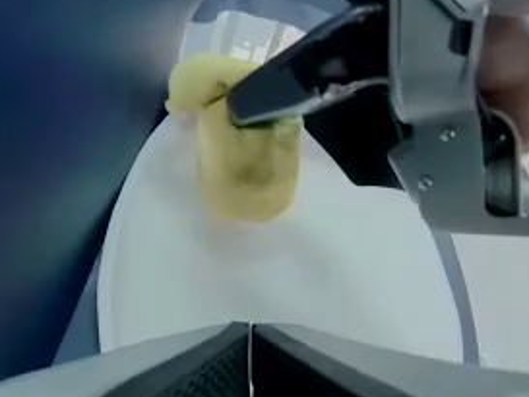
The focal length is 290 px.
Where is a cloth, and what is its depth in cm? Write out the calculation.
Location: (248, 146)
Edges: (211, 52), (274, 219)
Apparent span = √((274 − 211)² + (219 − 52)²) = 178 px
True span ≈ 11.7 cm
Distance from the camera = focal length × true span / apparent span = 290 × 11.7 / 178 = 19.1 cm
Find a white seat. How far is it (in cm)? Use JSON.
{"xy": [289, 274], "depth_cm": 21.3}
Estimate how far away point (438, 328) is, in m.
0.217
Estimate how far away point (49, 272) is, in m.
0.138
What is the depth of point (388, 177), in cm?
15.8
